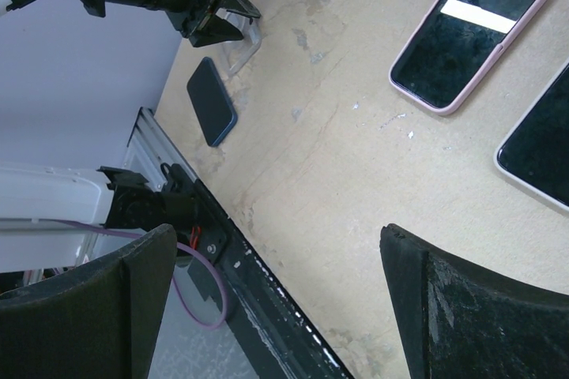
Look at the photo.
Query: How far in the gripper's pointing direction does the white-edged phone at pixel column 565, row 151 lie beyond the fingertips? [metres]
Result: Roughly 0.089 m
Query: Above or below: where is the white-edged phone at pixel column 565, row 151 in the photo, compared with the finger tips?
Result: Above
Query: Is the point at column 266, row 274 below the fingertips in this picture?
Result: Yes
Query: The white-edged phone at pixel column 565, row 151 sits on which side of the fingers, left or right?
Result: Right
